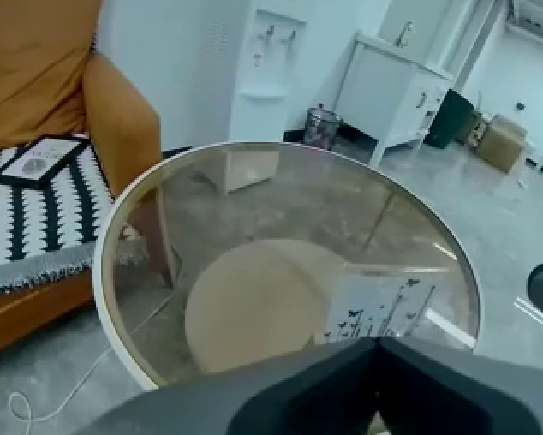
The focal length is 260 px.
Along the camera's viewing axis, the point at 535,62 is 2.4m out.
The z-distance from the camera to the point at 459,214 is 1.3m.
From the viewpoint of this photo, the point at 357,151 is 1.8m away.
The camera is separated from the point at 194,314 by 0.5m.
